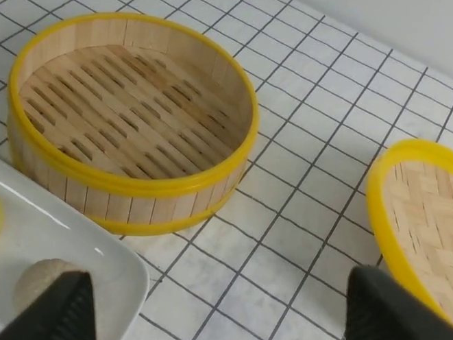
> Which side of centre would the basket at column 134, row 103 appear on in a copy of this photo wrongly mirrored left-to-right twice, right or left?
left
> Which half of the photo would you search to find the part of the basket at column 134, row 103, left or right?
left
